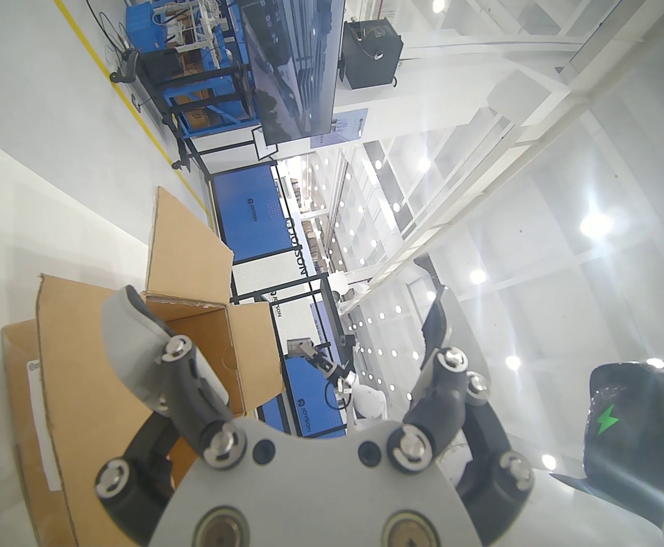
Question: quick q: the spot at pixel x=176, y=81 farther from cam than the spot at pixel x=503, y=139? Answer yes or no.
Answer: no

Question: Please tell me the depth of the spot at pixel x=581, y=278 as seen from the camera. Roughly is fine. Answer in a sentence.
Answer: The z-distance from the camera to the spot at pixel x=581, y=278 is 3.7 m.

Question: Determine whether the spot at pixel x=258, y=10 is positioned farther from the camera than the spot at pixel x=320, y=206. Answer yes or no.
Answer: no

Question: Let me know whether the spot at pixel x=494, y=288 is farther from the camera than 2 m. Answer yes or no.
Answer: yes

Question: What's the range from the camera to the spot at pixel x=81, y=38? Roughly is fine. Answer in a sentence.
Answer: The camera is separated from the spot at pixel x=81, y=38 by 1.3 m.

